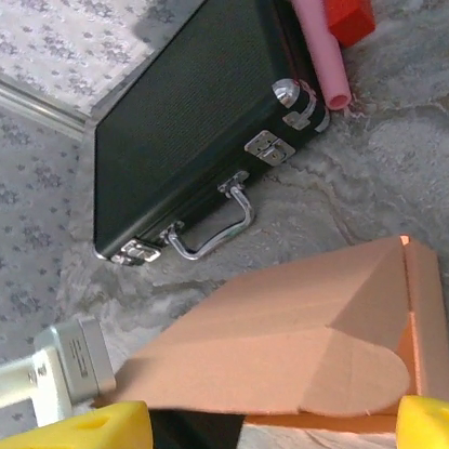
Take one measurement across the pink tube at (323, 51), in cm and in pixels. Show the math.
Physical span ≈ 2.4 cm
Edge pixels: (311, 56), (339, 47)
Span in the image = √((339 - 311)² + (56 - 47)²) = 29 px
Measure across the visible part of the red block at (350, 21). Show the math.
Physical span ≈ 3.9 cm
Edge pixels: (328, 25), (374, 17)
Span in the image = √((374 - 328)² + (25 - 17)²) = 47 px
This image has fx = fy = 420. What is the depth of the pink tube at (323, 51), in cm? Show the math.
Depth = focal length · physical span / span in the image = 420 · 2.4 / 29 = 34.8 cm
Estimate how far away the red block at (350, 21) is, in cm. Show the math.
Depth = focal length · physical span / span in the image = 420 · 3.9 / 47 = 34.9 cm
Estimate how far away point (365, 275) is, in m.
0.218
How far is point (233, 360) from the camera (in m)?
0.192
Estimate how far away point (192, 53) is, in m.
0.426
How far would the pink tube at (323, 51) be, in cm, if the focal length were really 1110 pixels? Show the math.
Depth = focal length · physical span / span in the image = 1110 · 2.4 / 29 = 91.9 cm
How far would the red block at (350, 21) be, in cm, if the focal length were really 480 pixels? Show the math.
Depth = focal length · physical span / span in the image = 480 · 3.9 / 47 = 39.8 cm
